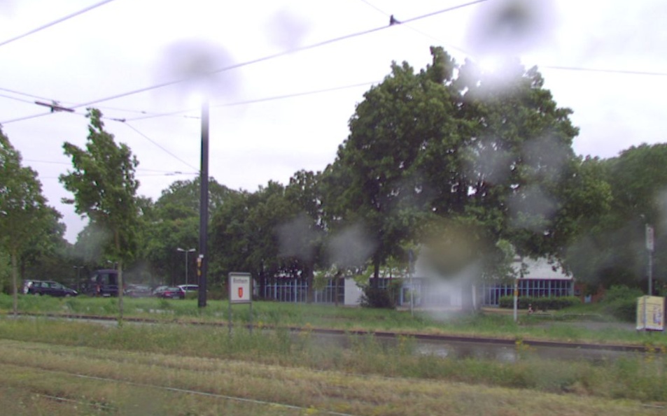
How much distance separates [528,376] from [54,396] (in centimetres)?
681

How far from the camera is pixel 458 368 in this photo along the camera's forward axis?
11407 millimetres

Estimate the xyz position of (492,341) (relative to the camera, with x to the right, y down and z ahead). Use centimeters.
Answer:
(425, 348, 1840)

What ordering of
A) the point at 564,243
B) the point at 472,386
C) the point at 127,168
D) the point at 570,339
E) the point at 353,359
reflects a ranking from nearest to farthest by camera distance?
the point at 472,386 < the point at 353,359 < the point at 570,339 < the point at 127,168 < the point at 564,243

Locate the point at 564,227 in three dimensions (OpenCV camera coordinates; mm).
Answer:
(11805, 1011, 35875)

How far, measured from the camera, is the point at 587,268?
179 feet

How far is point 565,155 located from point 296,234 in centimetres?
2149

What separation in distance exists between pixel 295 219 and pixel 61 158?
27.7 meters

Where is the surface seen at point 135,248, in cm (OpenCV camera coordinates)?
(-571, 116, 2010)

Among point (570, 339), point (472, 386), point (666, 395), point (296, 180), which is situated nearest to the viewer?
point (666, 395)

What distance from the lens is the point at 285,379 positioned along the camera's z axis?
425 inches

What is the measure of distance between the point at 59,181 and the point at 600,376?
16470 mm

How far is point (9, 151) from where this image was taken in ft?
74.0

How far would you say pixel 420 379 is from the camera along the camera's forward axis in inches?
440

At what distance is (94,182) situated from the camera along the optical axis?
19398 millimetres

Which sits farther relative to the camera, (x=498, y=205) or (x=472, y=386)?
(x=498, y=205)

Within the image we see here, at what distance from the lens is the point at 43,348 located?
52.0ft

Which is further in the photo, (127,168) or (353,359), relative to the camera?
(127,168)

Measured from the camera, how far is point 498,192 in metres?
29.9

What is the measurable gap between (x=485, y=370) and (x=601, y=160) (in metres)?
25.1

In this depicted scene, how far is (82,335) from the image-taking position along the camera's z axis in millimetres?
17747

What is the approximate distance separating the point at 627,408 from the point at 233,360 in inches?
314
